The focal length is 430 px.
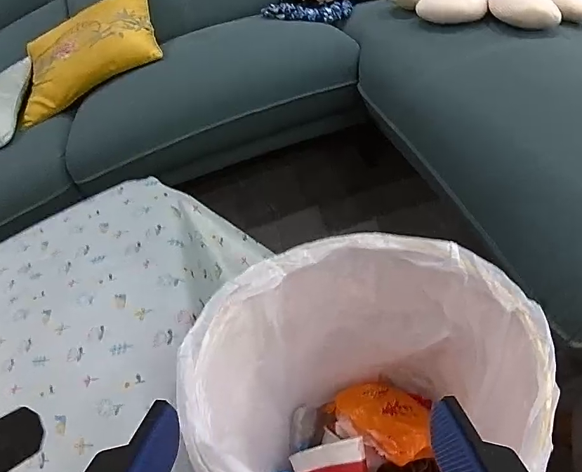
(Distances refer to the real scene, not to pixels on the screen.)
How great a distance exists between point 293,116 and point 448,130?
42.1 cm

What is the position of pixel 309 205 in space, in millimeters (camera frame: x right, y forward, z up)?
(47, 1139, 79)

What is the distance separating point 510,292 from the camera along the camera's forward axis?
0.957 feet

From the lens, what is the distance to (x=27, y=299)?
44.1 centimetres

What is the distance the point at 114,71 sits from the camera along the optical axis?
0.998 meters

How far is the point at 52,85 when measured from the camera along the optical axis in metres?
0.990

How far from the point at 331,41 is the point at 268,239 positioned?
1.663ft

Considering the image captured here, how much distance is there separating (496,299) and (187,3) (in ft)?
4.259

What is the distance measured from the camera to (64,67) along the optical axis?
988 millimetres

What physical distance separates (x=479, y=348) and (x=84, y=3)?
1478 mm

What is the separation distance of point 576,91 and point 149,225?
0.668m

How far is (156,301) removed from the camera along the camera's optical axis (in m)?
0.390

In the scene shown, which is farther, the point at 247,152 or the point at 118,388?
the point at 247,152

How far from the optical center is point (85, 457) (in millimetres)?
284

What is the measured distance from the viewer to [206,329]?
0.308 m

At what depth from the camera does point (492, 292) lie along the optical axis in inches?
11.85

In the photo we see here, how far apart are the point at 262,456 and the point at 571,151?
1.733ft

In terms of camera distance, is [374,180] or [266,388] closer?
[266,388]

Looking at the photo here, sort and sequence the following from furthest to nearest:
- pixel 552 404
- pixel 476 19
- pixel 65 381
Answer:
pixel 476 19 > pixel 65 381 > pixel 552 404

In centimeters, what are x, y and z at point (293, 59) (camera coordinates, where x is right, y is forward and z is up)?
(0.4, 92.0, 39.8)

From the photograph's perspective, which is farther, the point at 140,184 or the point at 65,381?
the point at 140,184

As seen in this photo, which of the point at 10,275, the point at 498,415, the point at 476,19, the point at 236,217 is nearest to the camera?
the point at 498,415

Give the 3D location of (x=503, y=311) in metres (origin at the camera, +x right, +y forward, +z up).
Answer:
(0.158, 0.293, -0.053)
